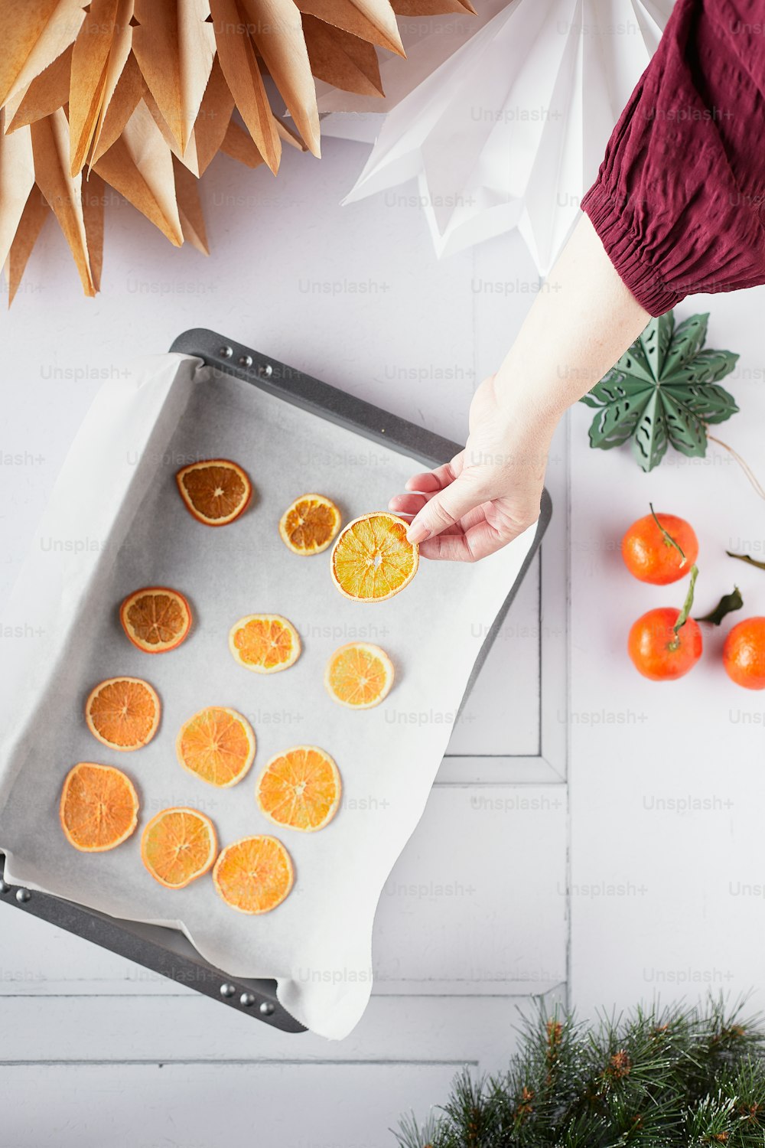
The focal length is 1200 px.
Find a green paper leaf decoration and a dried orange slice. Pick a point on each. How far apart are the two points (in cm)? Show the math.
Green paper leaf decoration: at (663, 392), depth ≈ 81.8 cm
Dried orange slice: at (98, 807), depth ≈ 82.9 cm
Gap across the image ≈ 48.0 cm
Depth gap = 82.9 − 81.8 = 1.1 cm
Straight-line distance = √(gap across the image² + depth gap²) = √(48.0² + 1.1²) = 48.0 cm
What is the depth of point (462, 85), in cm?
75.1
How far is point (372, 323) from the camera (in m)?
0.860
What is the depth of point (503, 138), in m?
0.779
